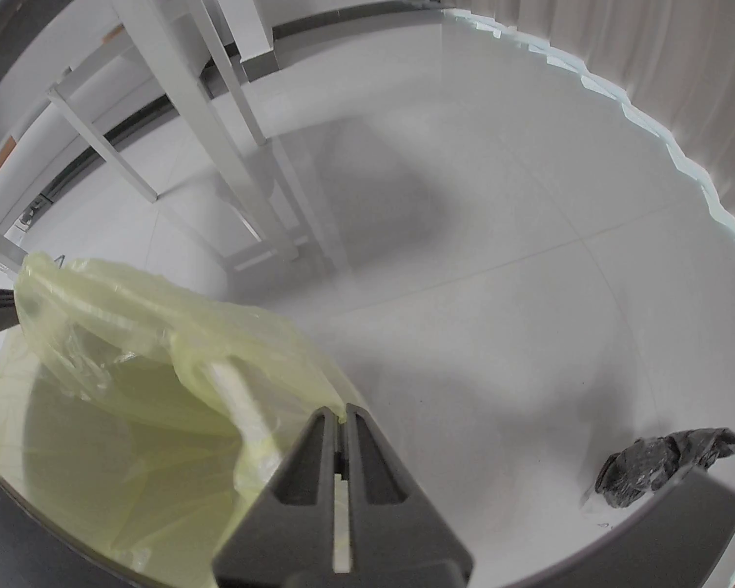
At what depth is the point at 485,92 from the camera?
20.93 inches

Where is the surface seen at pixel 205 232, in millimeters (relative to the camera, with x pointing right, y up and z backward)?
(-316, 119, -424)

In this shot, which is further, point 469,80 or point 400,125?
point 469,80

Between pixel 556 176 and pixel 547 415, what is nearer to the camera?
pixel 547 415

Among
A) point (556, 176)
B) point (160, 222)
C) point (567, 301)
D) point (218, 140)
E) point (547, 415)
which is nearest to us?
point (218, 140)

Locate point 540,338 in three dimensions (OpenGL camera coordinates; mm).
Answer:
(223, -59, -293)

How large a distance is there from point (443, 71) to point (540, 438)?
0.912 meters

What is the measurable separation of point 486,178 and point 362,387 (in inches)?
15.59

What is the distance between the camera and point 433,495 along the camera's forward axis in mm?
241

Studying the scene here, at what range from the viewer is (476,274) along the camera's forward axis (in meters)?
0.336

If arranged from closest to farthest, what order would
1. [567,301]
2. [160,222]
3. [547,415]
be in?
1. [547,415]
2. [567,301]
3. [160,222]

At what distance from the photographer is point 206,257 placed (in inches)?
15.60

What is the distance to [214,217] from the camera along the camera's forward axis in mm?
438

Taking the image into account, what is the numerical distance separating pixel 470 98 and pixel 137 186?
0.881m

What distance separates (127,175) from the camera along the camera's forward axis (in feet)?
1.331

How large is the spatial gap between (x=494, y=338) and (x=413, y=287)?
12.3 cm

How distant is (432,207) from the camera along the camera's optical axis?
15.27 inches

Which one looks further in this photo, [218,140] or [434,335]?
[434,335]

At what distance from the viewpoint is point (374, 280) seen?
1.143 feet

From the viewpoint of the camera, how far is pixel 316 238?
15.20 inches

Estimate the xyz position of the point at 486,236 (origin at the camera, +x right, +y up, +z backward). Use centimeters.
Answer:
(17.9, 8.3, -35.7)

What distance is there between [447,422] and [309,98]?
0.817m

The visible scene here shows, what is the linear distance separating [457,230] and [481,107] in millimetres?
407
